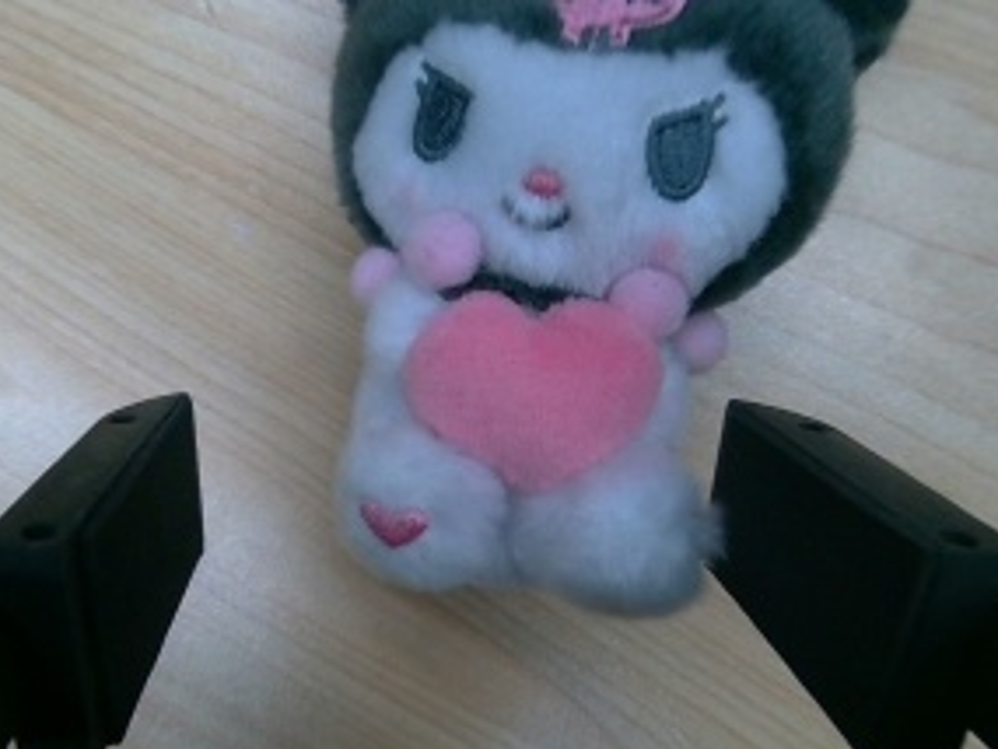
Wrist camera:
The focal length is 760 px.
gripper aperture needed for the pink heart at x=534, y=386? 2.6 centimetres
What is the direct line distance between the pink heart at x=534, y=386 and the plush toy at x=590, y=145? 3.2 centimetres
